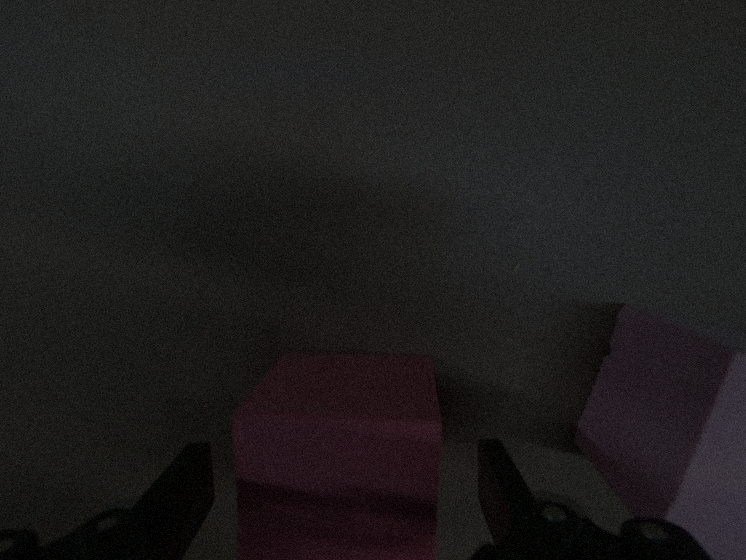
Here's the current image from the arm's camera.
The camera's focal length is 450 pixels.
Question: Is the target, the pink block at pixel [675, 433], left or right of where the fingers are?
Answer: Right

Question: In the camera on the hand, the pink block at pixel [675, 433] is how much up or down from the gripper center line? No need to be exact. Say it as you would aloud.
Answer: Two centimetres up

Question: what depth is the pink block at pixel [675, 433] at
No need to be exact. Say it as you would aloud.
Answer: Thirteen centimetres

